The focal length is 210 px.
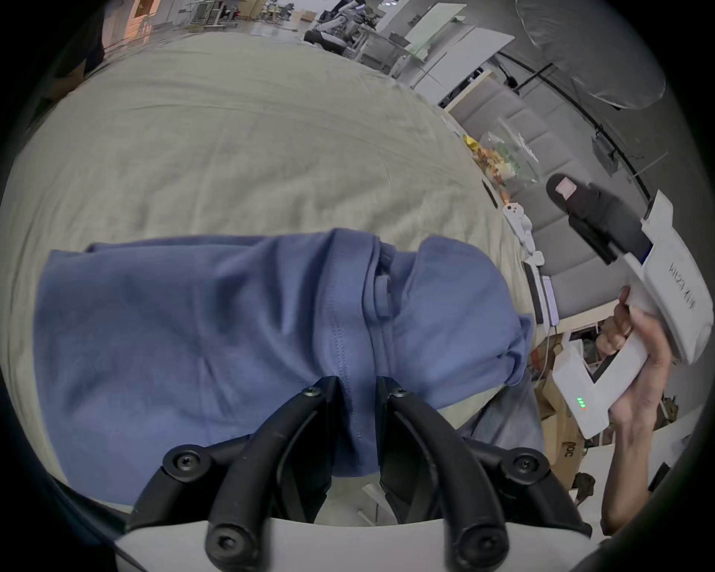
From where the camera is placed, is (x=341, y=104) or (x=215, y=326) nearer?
(x=215, y=326)

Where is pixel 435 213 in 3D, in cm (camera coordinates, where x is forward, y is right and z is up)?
(27.6, 11.0, 10.3)

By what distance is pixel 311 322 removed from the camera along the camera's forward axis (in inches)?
4.85

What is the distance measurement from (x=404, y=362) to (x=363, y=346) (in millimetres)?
44

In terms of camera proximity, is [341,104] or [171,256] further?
[341,104]

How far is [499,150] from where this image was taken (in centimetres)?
48.1

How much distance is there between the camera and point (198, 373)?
0.299ft

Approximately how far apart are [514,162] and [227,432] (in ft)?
2.697

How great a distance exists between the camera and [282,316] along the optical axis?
0.386 feet

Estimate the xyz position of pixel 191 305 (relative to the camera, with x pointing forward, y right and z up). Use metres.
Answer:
(0.097, -0.095, -0.011)

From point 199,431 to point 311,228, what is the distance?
16.4 cm

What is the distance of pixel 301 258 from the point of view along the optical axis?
5.19 inches

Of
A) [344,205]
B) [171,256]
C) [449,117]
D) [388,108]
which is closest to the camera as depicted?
[171,256]

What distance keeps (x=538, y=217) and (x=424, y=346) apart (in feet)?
2.508

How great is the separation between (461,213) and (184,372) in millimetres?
406

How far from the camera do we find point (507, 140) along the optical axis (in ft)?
1.444

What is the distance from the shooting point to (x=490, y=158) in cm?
52.6

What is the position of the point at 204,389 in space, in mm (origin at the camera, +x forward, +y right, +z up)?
(90, -86, -58)

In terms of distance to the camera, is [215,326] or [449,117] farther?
[449,117]

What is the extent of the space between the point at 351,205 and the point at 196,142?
17.1 centimetres

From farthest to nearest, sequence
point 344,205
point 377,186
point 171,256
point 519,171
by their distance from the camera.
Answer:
1. point 519,171
2. point 377,186
3. point 344,205
4. point 171,256

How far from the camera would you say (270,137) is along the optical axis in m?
0.175

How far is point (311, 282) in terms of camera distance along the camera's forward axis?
0.129 meters
